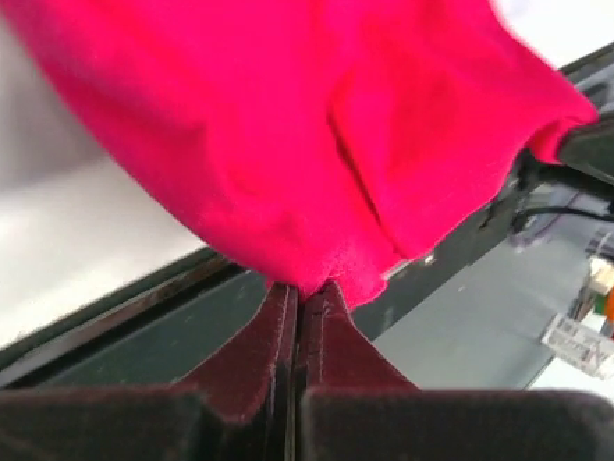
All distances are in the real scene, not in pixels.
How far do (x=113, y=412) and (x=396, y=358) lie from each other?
41.5cm

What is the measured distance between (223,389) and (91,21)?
116 mm

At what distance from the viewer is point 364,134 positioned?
223mm

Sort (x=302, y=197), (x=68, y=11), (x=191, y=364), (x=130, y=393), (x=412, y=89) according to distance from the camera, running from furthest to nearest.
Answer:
(x=191, y=364) > (x=412, y=89) > (x=302, y=197) > (x=68, y=11) > (x=130, y=393)

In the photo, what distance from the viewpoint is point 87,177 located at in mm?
179

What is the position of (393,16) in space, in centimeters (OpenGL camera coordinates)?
(3.7, 9.1, -22.8)

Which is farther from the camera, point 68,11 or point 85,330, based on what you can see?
point 85,330

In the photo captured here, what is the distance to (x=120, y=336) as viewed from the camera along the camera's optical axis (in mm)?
221

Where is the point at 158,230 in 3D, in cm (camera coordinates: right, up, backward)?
(-5.6, 0.0, -20.9)

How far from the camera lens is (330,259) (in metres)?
0.151

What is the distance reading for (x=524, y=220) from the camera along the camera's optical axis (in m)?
0.494

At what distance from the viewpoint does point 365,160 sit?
0.221 meters

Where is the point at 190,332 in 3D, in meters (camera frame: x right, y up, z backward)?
(-0.052, -0.045, -0.248)

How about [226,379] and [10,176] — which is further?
[10,176]

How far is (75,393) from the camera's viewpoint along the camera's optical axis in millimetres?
35

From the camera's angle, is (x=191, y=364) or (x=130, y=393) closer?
(x=130, y=393)

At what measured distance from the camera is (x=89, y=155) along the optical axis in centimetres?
17.7

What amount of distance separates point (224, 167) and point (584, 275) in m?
0.795

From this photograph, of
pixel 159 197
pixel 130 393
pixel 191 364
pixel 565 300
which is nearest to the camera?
pixel 130 393

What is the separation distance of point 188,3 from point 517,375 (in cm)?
78.6

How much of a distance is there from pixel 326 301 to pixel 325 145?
0.113 metres

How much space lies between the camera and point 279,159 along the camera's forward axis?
20.0 cm

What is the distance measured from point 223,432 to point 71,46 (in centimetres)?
13.6
